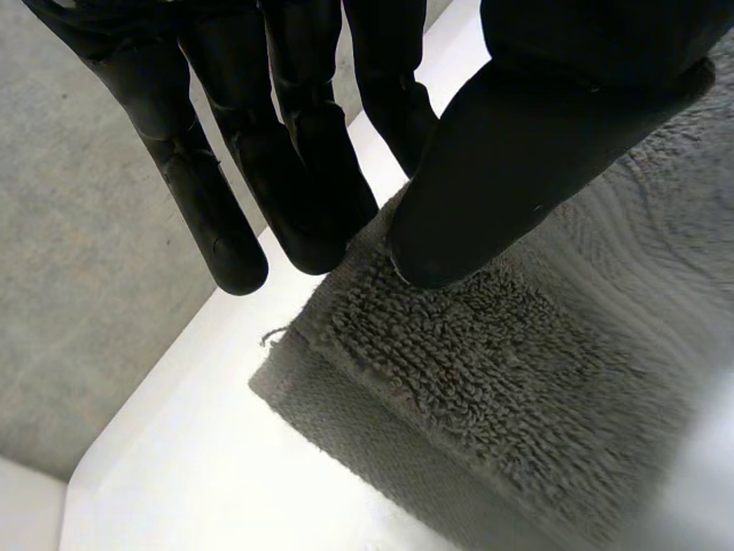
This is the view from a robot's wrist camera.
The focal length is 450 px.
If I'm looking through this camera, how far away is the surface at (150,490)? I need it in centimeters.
45.8 cm

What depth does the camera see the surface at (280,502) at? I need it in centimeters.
33.4 cm

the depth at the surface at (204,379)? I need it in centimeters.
53.7 cm

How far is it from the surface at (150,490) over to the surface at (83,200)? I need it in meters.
0.399 m

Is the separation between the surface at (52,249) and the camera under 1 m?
yes

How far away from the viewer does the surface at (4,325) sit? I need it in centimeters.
58.9 cm

